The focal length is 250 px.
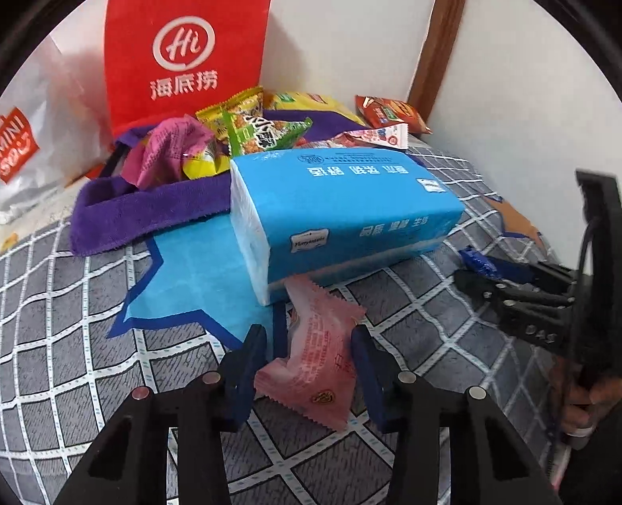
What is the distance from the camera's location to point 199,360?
10.9 centimetres

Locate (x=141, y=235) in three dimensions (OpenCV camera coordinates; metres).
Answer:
(-0.124, -0.015, 0.149)

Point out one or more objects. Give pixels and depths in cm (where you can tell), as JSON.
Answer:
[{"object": "pink snack packet", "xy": [312, 363], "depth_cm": 9.5}, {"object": "white Miniso bag", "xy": [22, 144]}, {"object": "purple towel", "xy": [153, 208], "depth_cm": 14.5}, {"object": "blue tissue pack", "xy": [344, 208], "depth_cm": 12.2}, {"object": "red paper bag", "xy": [185, 61]}]

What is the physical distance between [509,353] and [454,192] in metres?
0.245

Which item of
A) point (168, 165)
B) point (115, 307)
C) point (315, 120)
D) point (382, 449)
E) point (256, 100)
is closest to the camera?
point (382, 449)

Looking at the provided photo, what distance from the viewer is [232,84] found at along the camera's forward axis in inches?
10.92

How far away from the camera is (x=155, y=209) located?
0.480 feet

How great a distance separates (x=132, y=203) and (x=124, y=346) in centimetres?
9.6

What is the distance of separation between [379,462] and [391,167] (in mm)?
181

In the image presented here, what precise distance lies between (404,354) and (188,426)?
0.122 meters

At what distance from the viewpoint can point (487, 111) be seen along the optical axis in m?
0.402

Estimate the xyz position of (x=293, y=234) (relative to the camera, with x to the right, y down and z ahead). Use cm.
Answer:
(-0.8, -0.8, 10.6)

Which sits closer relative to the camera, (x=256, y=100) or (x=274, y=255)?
(x=274, y=255)

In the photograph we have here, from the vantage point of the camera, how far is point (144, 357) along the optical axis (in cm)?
10.0

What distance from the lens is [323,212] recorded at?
11.6 centimetres

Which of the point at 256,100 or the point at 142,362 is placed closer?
the point at 142,362

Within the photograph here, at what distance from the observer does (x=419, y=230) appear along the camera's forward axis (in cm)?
15.1

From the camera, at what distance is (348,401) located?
3.73 inches
